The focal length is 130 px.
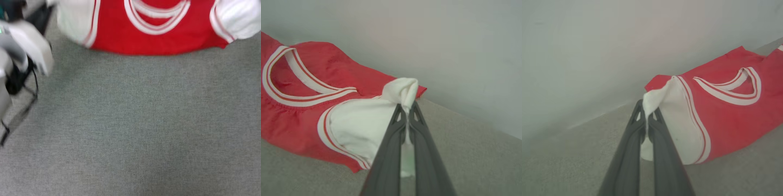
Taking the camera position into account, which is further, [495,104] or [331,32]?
[331,32]

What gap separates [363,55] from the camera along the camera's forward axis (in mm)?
464

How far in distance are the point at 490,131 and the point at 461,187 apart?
145mm

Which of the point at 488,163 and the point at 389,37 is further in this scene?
the point at 389,37

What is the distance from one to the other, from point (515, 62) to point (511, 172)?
0.248 m

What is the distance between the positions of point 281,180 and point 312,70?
188mm

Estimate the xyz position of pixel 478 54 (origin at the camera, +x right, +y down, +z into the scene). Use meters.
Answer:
(0.218, -0.109, 0.304)

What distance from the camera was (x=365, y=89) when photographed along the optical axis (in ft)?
0.832

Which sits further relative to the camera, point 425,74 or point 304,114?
point 425,74

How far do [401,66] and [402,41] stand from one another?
8.6 cm

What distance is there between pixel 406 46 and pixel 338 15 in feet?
0.705

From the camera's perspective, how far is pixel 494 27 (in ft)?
0.835

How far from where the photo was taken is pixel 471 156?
0.208m

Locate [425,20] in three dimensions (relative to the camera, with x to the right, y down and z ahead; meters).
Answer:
(0.080, -0.186, 0.305)

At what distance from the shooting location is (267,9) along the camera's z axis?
498 mm

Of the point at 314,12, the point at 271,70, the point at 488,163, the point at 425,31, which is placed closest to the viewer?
the point at 488,163

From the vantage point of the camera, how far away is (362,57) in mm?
470

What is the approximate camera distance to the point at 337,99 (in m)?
0.236

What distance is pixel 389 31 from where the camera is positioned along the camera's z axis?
0.364m

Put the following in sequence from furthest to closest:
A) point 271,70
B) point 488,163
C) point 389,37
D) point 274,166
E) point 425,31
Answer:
point 389,37
point 425,31
point 271,70
point 488,163
point 274,166

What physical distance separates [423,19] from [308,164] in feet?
1.151

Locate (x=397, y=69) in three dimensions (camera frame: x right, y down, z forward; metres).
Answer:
(0.020, -0.097, 0.445)

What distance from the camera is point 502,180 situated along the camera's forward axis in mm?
189
